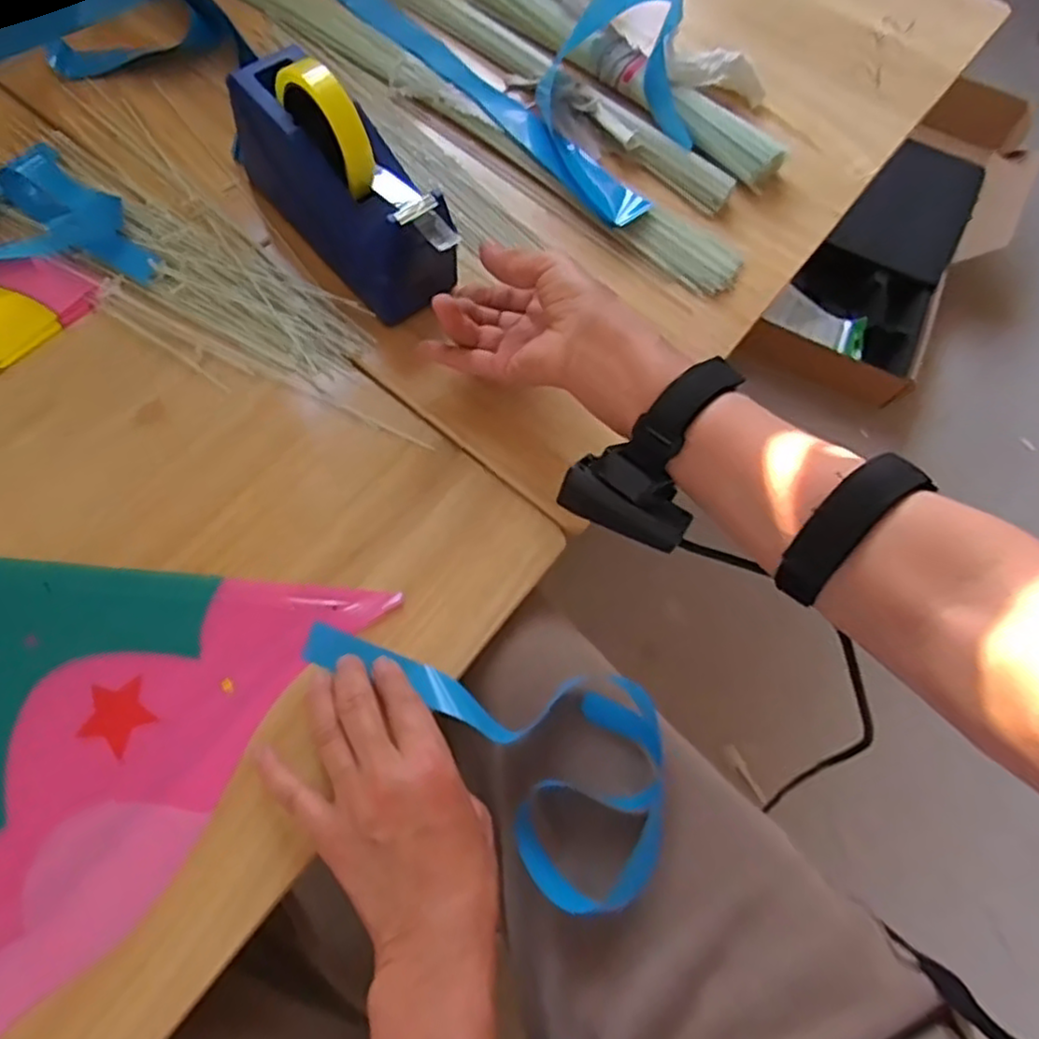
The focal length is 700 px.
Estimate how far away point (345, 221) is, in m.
0.49
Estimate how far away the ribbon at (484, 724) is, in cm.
42.0
